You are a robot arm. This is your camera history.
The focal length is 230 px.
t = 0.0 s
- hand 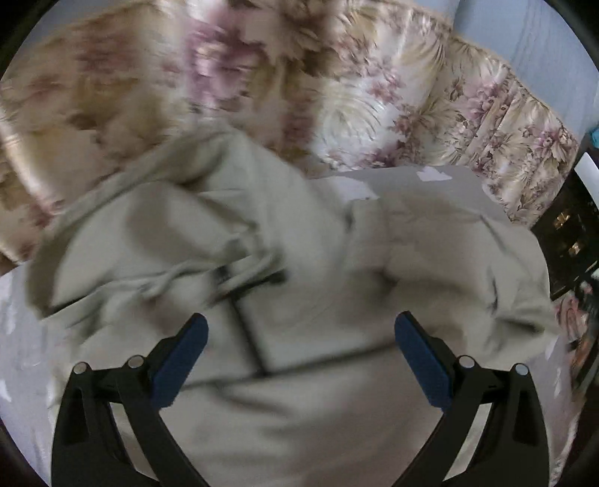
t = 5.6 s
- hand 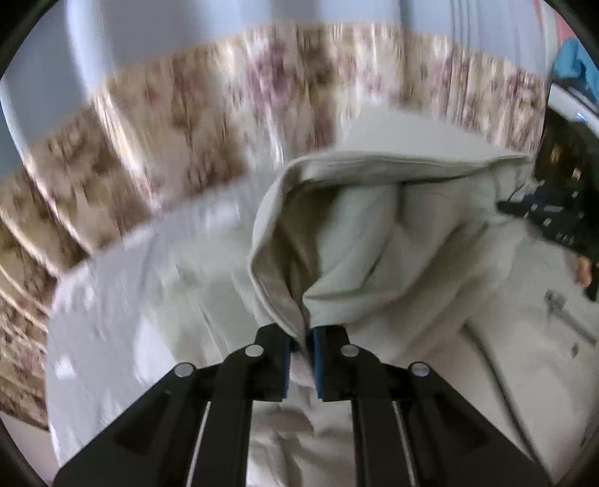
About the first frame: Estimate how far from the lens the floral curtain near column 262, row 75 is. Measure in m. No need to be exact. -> 0.20 metres.
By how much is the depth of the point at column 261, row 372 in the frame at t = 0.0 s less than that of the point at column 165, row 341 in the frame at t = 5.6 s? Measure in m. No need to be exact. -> 0.06 metres.
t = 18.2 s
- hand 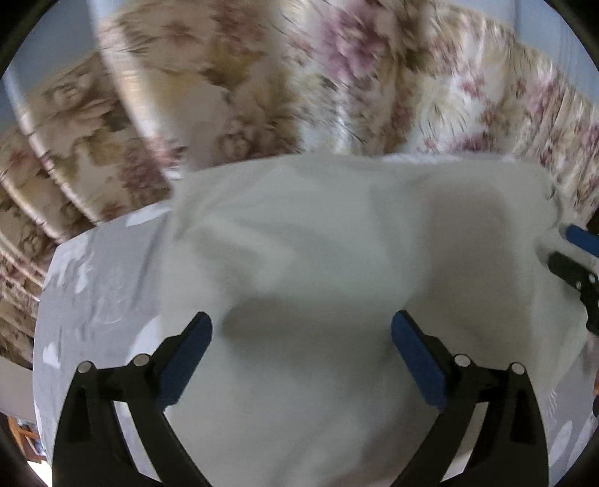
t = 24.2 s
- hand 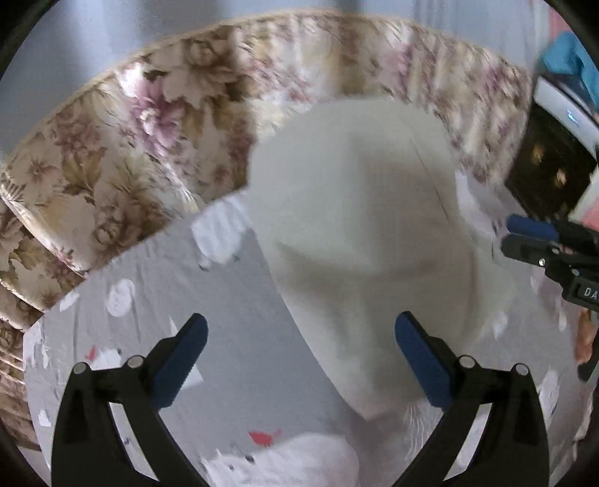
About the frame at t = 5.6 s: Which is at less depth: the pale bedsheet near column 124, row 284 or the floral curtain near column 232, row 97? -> The pale bedsheet.
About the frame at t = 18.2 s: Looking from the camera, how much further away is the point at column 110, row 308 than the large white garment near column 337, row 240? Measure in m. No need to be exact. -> 0.04 metres.
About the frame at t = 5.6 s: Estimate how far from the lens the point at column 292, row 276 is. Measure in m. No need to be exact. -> 0.12 metres.
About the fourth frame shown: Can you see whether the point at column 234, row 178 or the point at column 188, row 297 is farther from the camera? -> The point at column 234, row 178.
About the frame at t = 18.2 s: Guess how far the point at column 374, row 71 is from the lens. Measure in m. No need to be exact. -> 0.22 metres.
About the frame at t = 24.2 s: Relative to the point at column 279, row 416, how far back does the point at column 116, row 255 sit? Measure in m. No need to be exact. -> 0.15 metres.
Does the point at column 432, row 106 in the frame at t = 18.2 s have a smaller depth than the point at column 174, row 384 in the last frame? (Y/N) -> N.
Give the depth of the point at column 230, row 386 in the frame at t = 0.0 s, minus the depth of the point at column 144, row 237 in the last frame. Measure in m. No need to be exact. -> -0.28 metres.
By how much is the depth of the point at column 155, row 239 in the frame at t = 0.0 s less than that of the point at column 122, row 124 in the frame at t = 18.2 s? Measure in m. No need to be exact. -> 0.09 metres.
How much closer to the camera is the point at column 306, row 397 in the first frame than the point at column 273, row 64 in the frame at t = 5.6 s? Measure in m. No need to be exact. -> 0.16 metres.
